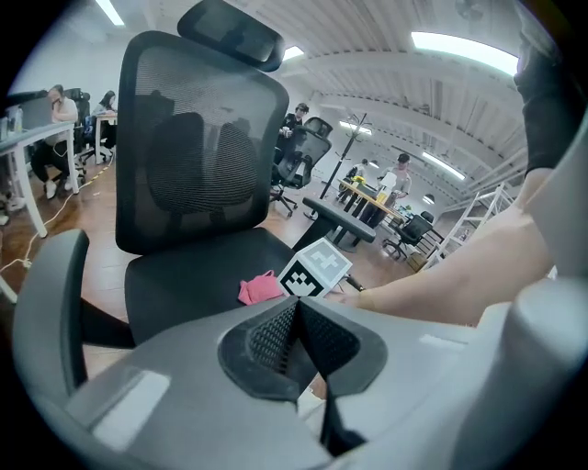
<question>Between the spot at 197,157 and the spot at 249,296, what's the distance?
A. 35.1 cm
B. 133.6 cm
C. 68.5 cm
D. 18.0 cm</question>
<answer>A.</answer>
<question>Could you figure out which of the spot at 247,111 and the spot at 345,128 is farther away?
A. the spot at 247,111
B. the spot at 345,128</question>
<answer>B.</answer>
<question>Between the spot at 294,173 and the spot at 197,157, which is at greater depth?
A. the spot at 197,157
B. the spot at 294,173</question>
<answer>B.</answer>
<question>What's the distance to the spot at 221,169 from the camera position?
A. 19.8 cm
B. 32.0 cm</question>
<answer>B.</answer>
